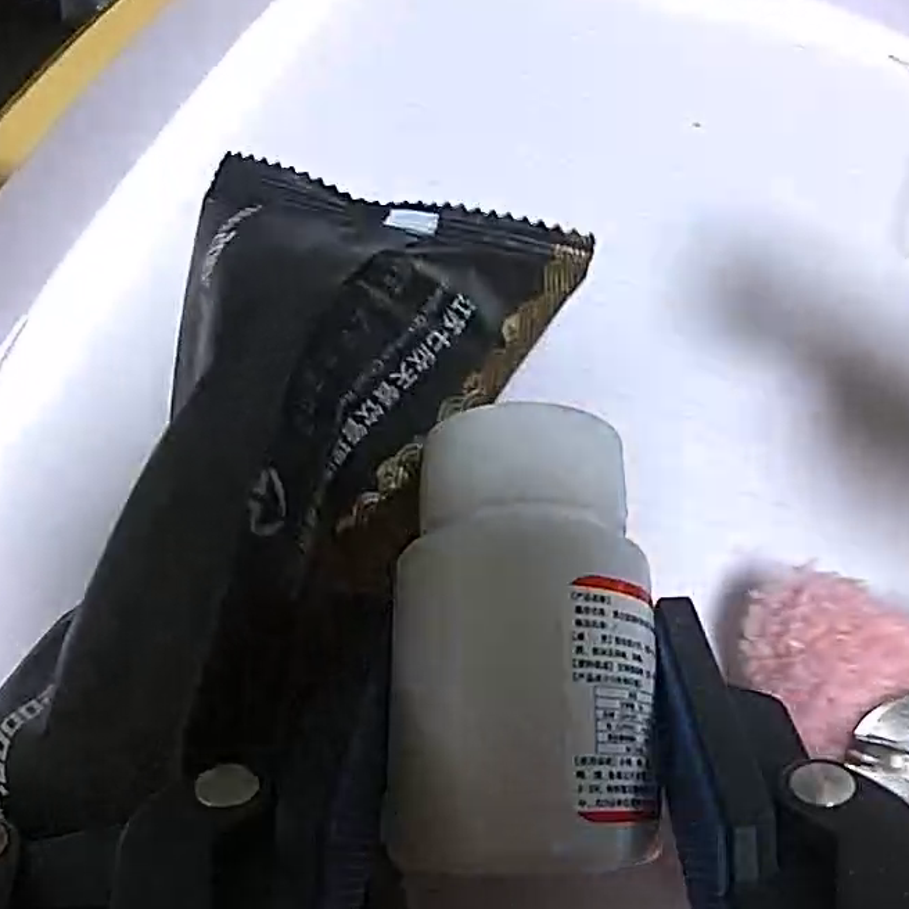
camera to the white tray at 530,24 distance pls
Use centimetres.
23.4cm
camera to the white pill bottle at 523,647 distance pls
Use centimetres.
9.5cm
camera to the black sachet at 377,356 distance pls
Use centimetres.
11.8cm
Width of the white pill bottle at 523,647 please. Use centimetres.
3.2cm
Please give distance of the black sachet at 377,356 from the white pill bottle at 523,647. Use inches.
1.8in
